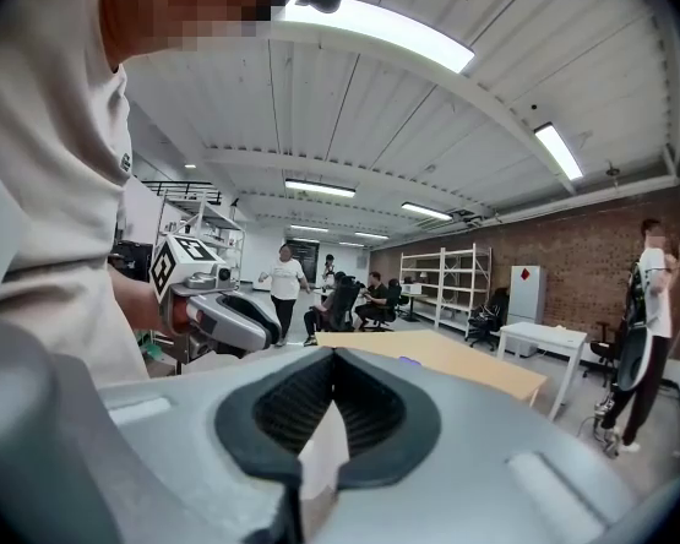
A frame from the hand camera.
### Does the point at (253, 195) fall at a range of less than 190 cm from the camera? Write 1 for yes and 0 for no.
0

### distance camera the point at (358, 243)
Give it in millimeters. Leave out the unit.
6012

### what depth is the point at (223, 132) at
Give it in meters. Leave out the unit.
1.916

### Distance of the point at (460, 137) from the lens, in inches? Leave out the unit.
68.2

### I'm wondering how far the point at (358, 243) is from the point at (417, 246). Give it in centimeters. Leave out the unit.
220.5

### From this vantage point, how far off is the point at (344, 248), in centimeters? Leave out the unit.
615.8

